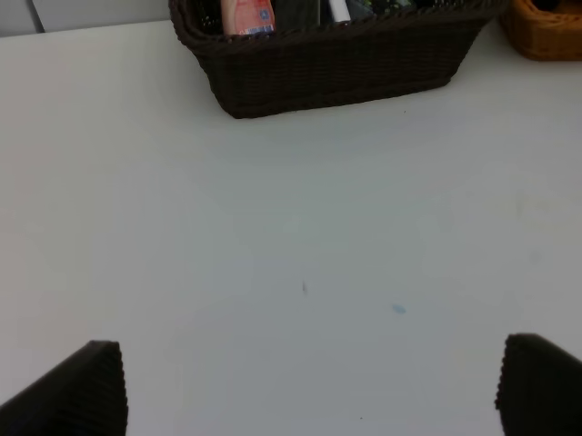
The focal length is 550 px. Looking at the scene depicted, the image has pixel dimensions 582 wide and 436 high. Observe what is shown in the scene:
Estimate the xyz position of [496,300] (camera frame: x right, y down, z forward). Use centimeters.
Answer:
(14.4, 6.0, 39.0)

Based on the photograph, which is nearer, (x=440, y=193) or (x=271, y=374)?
(x=271, y=374)

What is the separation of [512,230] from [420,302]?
99 millimetres

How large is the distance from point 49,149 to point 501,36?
0.445 meters

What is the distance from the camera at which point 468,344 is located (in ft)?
1.212

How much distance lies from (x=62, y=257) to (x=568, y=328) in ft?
1.183

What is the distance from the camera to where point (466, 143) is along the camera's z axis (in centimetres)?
47.9

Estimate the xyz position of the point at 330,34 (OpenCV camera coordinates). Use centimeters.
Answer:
(3.1, -13.8, 42.4)

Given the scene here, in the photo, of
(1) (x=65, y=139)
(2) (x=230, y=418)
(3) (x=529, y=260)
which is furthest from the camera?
(1) (x=65, y=139)

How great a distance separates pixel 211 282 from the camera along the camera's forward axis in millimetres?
399

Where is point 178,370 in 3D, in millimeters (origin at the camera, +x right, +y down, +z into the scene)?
(-72, 100, 360)

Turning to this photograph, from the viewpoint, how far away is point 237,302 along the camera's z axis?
15.30 inches

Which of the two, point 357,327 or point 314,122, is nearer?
point 357,327

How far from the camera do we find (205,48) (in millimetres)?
425

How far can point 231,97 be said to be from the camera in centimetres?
47.7

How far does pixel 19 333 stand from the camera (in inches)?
14.80

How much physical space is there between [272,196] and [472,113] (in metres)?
0.201

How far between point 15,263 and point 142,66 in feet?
0.757

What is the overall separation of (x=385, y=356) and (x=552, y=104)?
0.296 m

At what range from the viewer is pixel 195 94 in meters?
0.517

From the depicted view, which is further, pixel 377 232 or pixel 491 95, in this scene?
pixel 491 95

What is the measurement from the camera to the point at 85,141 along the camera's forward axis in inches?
19.01

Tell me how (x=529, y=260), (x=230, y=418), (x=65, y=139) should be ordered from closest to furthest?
1. (x=230, y=418)
2. (x=529, y=260)
3. (x=65, y=139)
